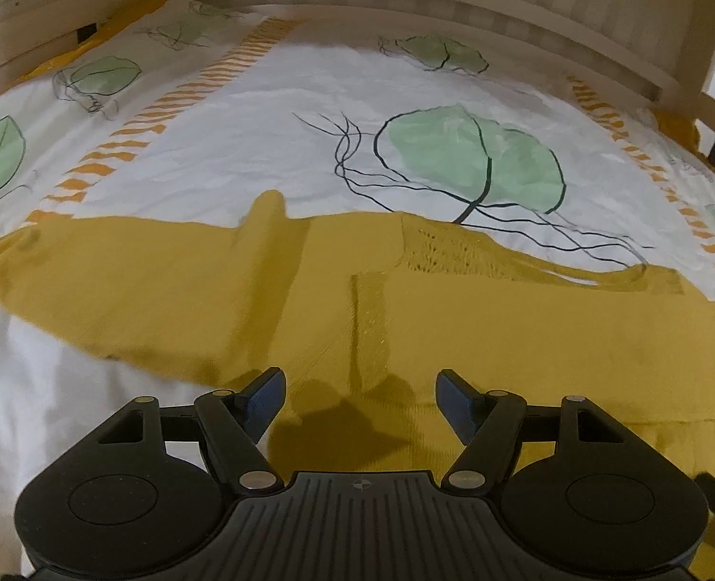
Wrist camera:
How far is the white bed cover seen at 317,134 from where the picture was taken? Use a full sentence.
The white bed cover seen at 317,134 is at a depth of 36.9 cm.
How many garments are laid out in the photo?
One
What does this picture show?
A partly folded mustard-yellow garment lies on a patterned white cover in front of a black gripper with blue tips.
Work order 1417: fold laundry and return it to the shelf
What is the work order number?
1417
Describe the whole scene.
A mustard-yellow garment lies on a white cover printed with green rounded shapes, dark wavy lines and orange stripes, with one sleeve stretched out to the left and the other folded across the front. Black gripper parts with blue tips reach in from the bottom of the view. A pale frame or rail runs along the far edge.
